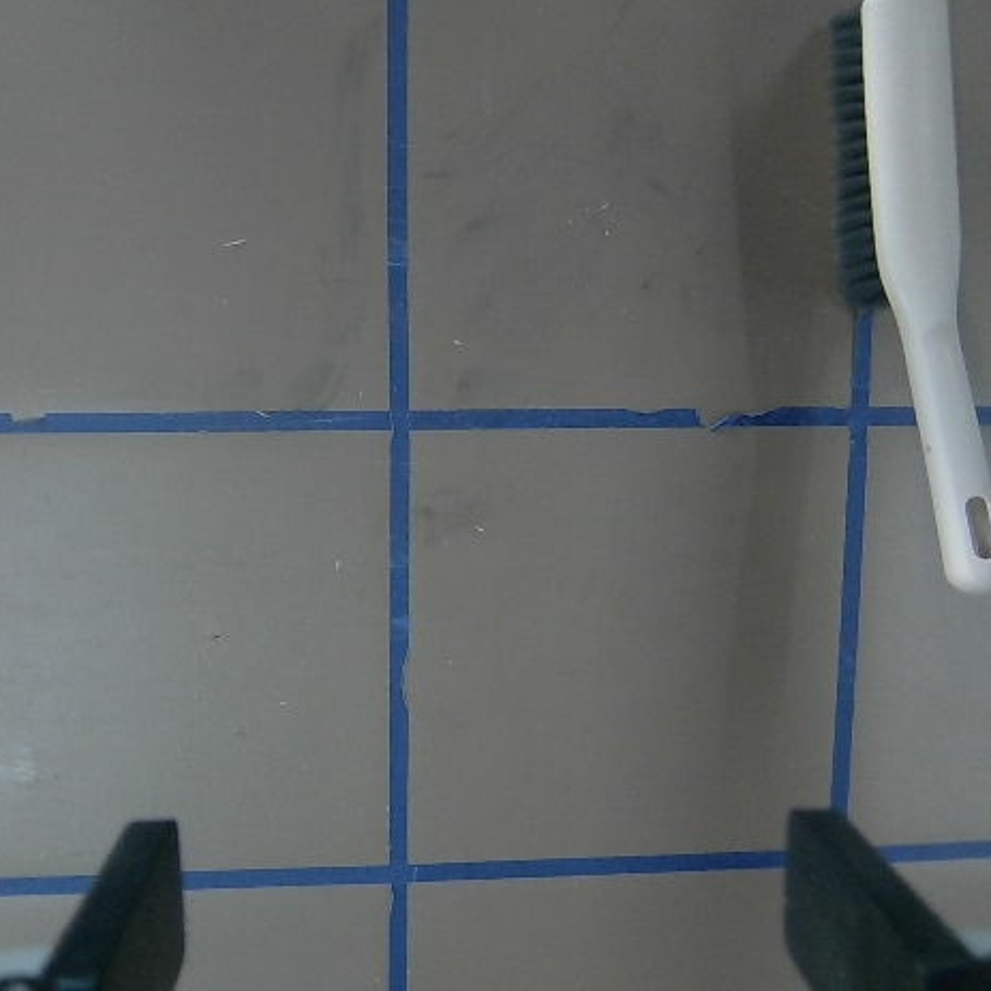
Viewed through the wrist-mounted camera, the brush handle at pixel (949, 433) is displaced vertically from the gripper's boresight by 4.9 cm up.
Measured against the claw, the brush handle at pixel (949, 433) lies right.
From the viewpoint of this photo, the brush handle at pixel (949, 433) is 44.5 cm away.
